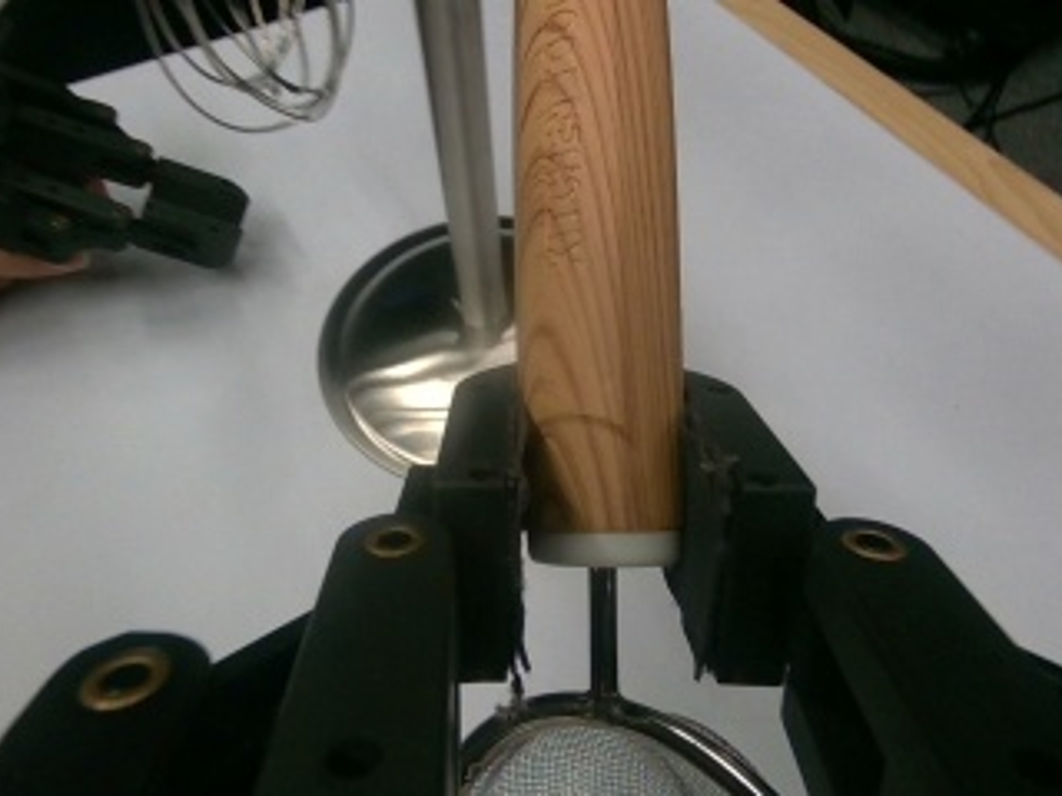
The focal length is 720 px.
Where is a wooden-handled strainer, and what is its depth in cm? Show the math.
Location: (599, 283)
Edges: (516, 285), (678, 285)
Size in pixels = 678 - 516 = 162 px
Physical size ≈ 2.2 cm
Distance from the camera = focal length · physical size / size in pixels = 720 · 2.2 / 162 = 9.8 cm
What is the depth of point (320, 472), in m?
0.286
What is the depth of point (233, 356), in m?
0.317
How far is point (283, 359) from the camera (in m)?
0.315
